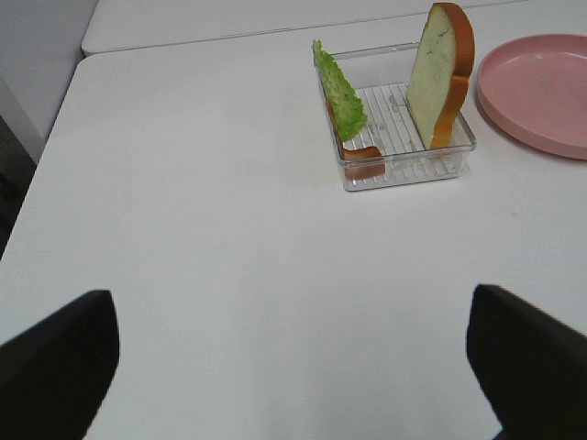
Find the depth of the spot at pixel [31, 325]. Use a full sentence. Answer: Along the camera's viewing axis, the spot at pixel [31, 325] is 40.2 cm out.
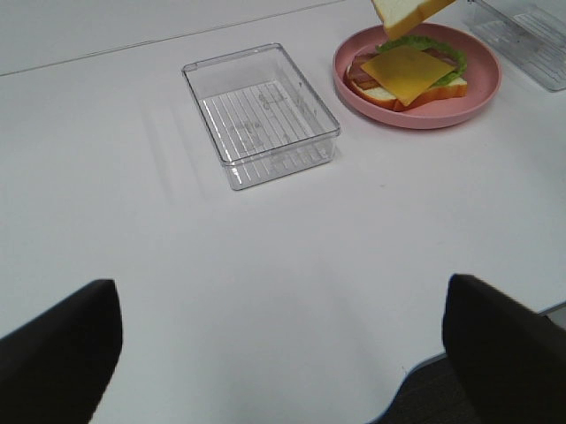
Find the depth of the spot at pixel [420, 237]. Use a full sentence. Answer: Along the camera's viewing axis, the spot at pixel [420, 237] is 42.8 cm out.
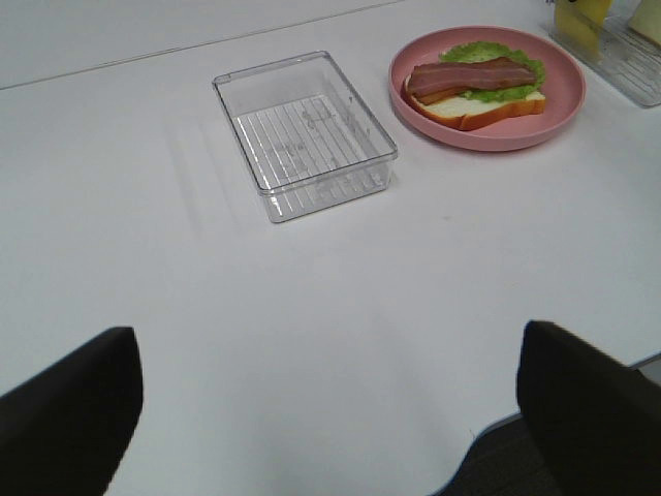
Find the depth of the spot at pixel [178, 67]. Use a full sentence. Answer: Along the camera's viewing axis, the spot at pixel [178, 67] is 65.4 cm out.
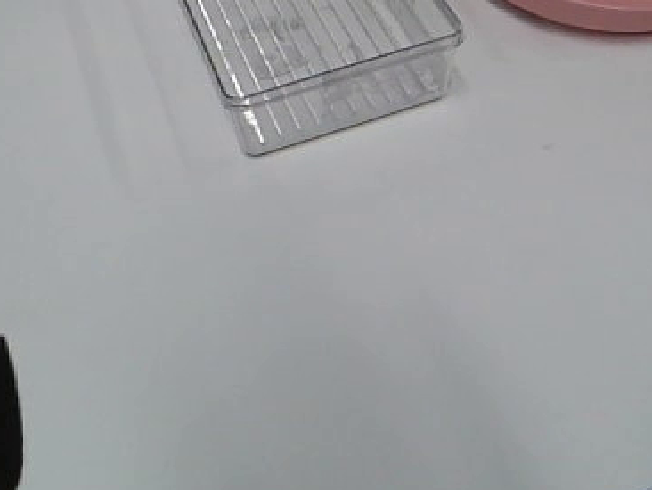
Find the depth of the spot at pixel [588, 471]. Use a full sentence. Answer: Along the camera's viewing axis, the spot at pixel [588, 471] is 36.8 cm out.
